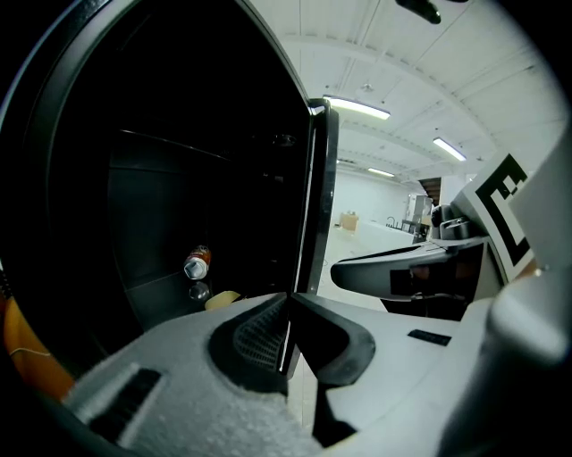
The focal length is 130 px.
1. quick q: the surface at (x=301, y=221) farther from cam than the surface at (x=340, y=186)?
no
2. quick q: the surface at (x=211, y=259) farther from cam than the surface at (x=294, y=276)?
yes
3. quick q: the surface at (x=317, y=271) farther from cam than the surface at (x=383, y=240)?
no
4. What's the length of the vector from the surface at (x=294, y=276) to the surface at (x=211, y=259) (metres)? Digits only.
0.303
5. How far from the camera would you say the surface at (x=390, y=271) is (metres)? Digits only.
0.081
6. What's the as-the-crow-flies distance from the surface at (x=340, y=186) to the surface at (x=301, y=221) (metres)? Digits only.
5.495
